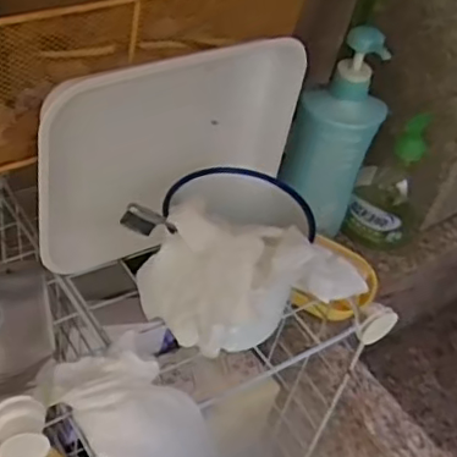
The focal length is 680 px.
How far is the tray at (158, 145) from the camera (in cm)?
54.2
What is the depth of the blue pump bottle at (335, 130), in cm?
69.6
